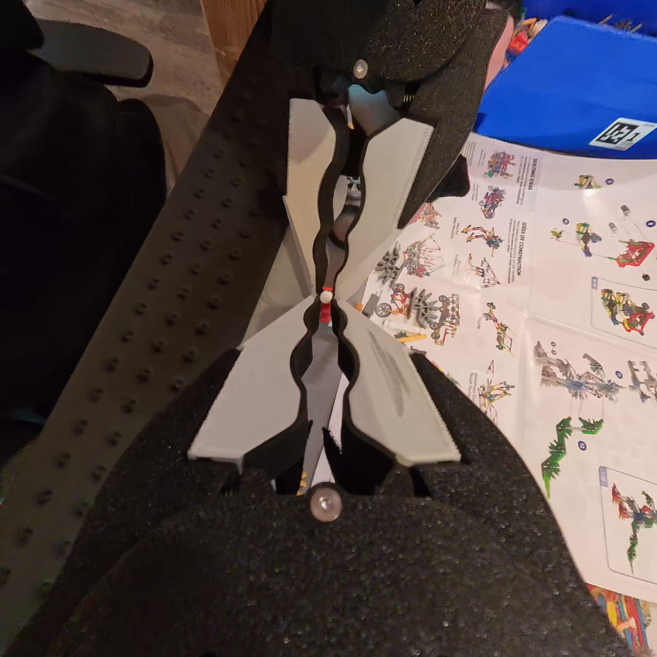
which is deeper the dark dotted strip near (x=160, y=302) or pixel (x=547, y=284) Pixel (x=547, y=284).
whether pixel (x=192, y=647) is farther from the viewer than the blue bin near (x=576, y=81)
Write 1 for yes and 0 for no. 0
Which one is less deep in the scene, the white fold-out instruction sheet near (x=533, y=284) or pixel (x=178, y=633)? Pixel (x=178, y=633).
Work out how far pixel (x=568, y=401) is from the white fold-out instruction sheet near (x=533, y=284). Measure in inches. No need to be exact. 4 inches.
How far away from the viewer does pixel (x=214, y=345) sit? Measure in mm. 205 millimetres.
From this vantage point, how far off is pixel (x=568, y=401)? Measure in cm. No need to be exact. 22 centimetres.
